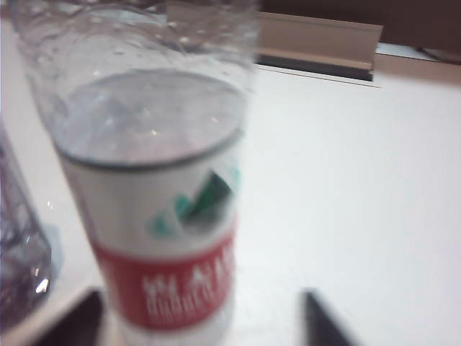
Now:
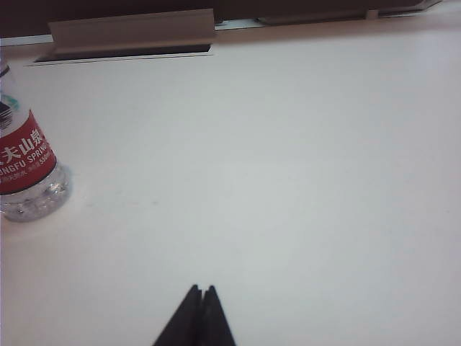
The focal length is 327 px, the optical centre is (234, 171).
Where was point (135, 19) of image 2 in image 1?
[275, 19]
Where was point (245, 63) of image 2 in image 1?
[439, 113]
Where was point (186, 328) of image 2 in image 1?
on the gripper
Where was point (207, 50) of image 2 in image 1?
[370, 79]
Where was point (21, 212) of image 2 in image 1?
out of view
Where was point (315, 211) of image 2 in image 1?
out of view
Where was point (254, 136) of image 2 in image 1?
out of view
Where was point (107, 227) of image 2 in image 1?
out of view
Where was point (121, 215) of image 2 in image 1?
out of view
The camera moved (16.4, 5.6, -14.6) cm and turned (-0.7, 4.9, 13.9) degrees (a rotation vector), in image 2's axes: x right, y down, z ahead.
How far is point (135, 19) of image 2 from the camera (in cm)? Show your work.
Match in image 1: (275, 19)
Lens distortion: small
With the camera's turn undone = (275, 19) rotated by (0.7, -4.9, -13.9) degrees = (209, 12)
Disparity in x = 209 - 135 = 74 px
Pixels from centre = 209 - 234 = -25 px
Depth = (focal length × move right - pixels from centre × move ahead) / disparity = (327 × 16.4 - (-25) × (-14.6)) / 74 = (5362.8 - 365) / 74 = 4997.8 / 74 = 67.5 cm
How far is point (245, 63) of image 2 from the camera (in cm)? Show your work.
Match in image 1: (439, 113)
Lens distortion: small
With the camera's turn undone = (439, 113) rotated by (0.7, -4.9, -13.9) degrees = (384, 69)
Disparity in x = 384 - 245 = 139 px
Pixels from centre = 384 - 234 = 150 px
Depth = (focal length × move right - pixels from centre × move ahead) / disparity = (327 × 16.4 - 150 × (-14.6)) / 139 = (5362.8 - (-2190)) / 139 = 7552.8 / 139 = 54.3 cm
